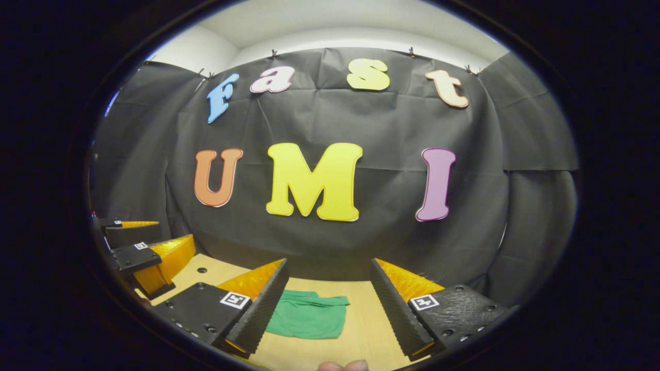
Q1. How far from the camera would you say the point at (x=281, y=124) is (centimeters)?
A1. 60.4 cm

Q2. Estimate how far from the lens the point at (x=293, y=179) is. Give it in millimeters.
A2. 593 mm

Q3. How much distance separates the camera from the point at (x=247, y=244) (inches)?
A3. 23.7 in

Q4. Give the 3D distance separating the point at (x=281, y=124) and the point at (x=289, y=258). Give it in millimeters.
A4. 622 mm

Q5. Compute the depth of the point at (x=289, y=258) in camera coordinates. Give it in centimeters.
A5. 60.3 cm

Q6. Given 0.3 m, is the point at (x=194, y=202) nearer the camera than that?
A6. No

